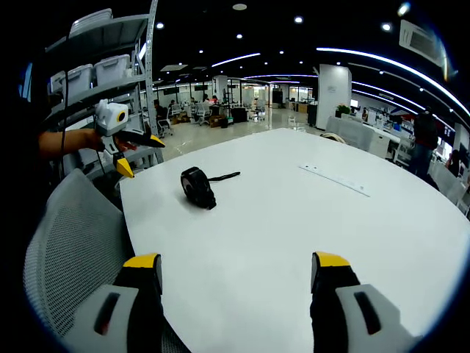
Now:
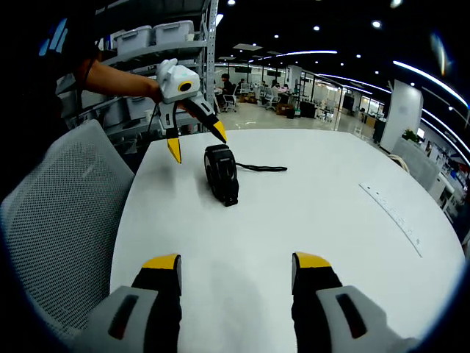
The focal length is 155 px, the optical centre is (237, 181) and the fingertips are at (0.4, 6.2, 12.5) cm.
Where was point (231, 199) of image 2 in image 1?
[211, 203]
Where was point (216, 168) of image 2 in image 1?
[196, 185]
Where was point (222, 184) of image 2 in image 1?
[203, 194]
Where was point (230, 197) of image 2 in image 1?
[210, 202]
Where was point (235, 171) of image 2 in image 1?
[208, 183]
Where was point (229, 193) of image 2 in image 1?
[209, 199]
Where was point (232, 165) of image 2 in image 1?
[206, 180]
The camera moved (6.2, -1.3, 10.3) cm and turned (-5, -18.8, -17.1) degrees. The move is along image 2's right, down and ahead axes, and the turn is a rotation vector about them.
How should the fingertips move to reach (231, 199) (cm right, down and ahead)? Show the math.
Same point in image 1: (211, 203)
Lens distortion: small
With the camera's turn undone = (211, 203) rotated by (5, 18.8, 17.1) degrees = (258, 188)
Shift in x = 258 − 231 = 27 px
Pixels from centre = 258 − 237 = 21 px
Depth = (focal length × move right − pixels from centre × move ahead) / shift = (155 × 6.2 − 21 × 10.3) / 27 = (961 − 216.3) / 27 = 744.7 / 27 = 27.6 cm
Right of the camera = (x − centre x) × depth / focal length = (231 − 237) × 27.6 / 155 = -1.1 cm
Down from the camera = (y − centre y) × depth / focal length = (199 − 181) × 27.6 / 155 = 3.2 cm
Offset = (right, down, depth) − fingertips = (-1.1, 3.2, 27.6) − (0.4, 6.2, 12.5) = (-1.5, -3.0, 15.1) cm
Would closing now pinch that exact spot? no
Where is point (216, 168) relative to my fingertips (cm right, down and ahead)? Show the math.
Same point in image 1: (196, 185)
Lens distortion: small
With the camera's turn undone = (196, 185) rotated by (5, 18.8, 17.1) degrees = (250, 167)
Shift in x = 250 − 216 = 34 px
Pixels from centre = 250 − 237 = 13 px
Depth = (focal length × move right − pixels from centre × move ahead) / shift = (155 × 6.2 − 13 × 10.3) / 34 = (961 − 133.9) / 34 = 827.1 / 34 = 24.3 cm
Right of the camera = (x − centre x) × depth / focal length = (216 − 237) × 24.3 / 155 = -3.3 cm
Down from the camera = (y − centre y) × depth / focal length = (168 − 181) × 24.3 / 155 = -2.0 cm
Offset = (right, down, depth) − fingertips = (-3.3, -2.0, 24.3) − (0.4, 6.2, 12.5) = (-3.7, -8.2, 11.8) cm
Would closing now pinch that exact spot? no
